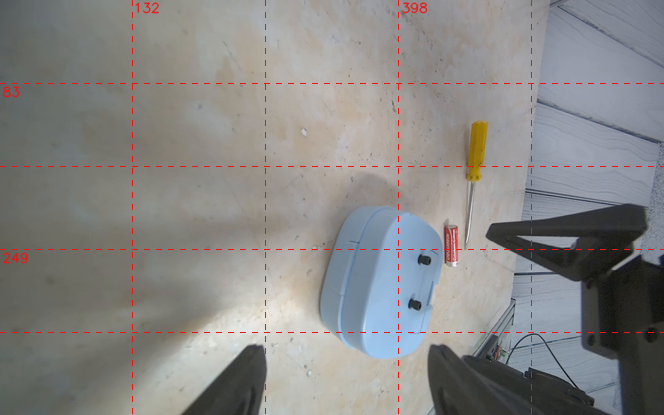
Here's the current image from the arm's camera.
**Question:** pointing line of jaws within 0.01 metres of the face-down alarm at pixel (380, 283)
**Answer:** no

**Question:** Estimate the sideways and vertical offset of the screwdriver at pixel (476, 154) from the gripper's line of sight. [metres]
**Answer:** right: 0.171 metres and up: 0.025 metres

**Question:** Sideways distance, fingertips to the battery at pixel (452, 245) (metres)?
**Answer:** right: 0.133 metres

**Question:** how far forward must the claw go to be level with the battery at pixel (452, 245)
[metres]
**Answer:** about 0.166 metres

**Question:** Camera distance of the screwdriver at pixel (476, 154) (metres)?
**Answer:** about 0.287 metres

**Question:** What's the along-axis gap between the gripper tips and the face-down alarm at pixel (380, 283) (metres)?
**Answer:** about 0.042 metres

